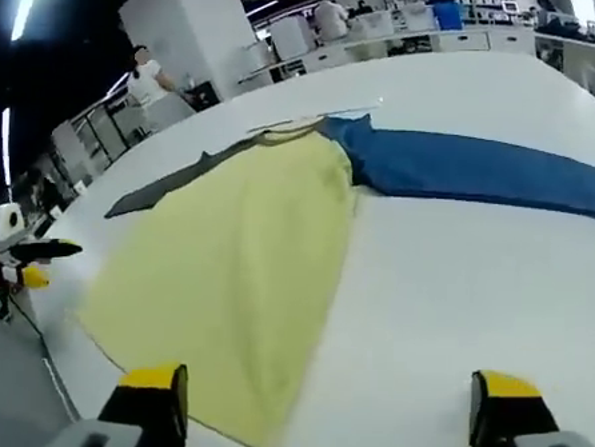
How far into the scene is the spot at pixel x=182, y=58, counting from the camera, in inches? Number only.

99.5

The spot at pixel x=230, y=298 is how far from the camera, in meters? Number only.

0.216

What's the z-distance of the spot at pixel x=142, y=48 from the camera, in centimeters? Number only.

252.2

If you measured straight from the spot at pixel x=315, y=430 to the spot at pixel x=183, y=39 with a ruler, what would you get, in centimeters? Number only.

333.3

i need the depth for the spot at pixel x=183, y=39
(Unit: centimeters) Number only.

237.5

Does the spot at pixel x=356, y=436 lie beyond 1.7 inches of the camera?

Yes.

